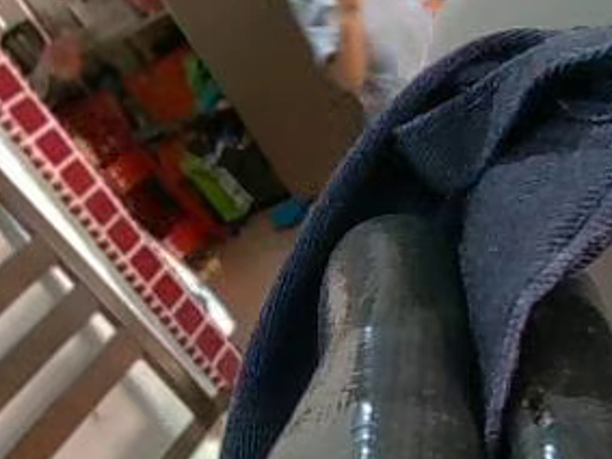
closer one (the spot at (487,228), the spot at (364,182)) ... The spot at (487,228)
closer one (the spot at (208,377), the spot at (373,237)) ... The spot at (373,237)
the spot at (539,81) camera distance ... 8.4 centimeters
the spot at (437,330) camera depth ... 6.8 centimeters
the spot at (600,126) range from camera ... 7.7 centimeters
